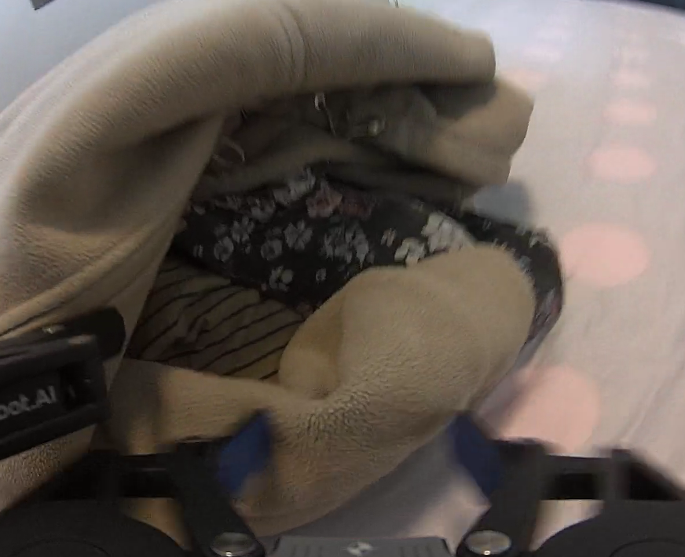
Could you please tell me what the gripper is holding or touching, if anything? Possibly touching the soft fabric
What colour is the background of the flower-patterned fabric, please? The flower-patterned fabric has a black or very dark background.
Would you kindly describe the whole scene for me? A bundle of soft, fuzzy fabric lies on a pale surface patterned with pink dots, with floral and striped cloth tucked into its folds. Dark gripper parts with blurry blue tips are visible along the bottom edge, and another black part with white lettering is at the left.
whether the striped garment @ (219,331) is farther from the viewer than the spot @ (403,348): Yes.
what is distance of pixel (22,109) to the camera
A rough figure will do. 8 inches.
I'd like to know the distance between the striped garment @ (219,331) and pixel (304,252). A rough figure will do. 3 inches.
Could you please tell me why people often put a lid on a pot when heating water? A lid keeps heat and steam in, so the water heats up faster.
